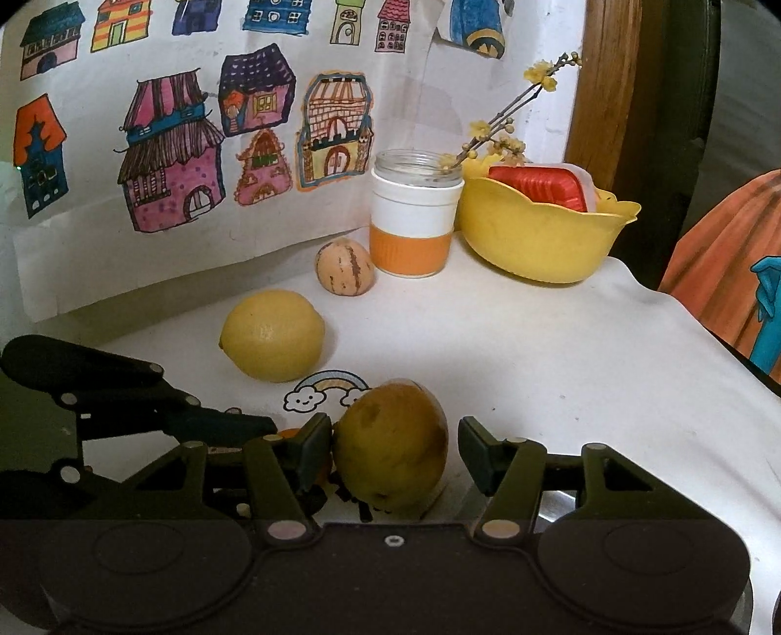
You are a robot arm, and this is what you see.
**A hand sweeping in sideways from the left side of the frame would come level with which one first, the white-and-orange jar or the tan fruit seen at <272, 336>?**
the tan fruit

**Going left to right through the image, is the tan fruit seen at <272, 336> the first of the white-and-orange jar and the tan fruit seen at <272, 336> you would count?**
yes

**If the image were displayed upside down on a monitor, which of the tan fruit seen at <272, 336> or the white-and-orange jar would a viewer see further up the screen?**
the tan fruit

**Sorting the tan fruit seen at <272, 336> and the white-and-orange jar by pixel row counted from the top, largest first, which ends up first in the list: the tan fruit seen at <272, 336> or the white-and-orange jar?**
the tan fruit

